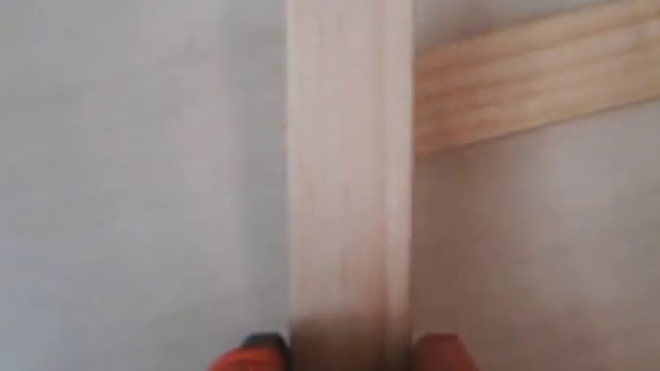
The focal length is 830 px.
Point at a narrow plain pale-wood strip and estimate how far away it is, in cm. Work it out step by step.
Pixel: (349, 33)
Edges: (291, 302), (406, 301)
Apparent size = √((406 - 291)² + (302 - 301)²) = 115 px
Real size ≈ 1.5 cm
Distance = focal length × real size / apparent size = 830 × 1.5 / 115 = 10.8 cm
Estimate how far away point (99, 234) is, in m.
0.138
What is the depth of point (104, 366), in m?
0.136
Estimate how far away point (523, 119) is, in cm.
13.8
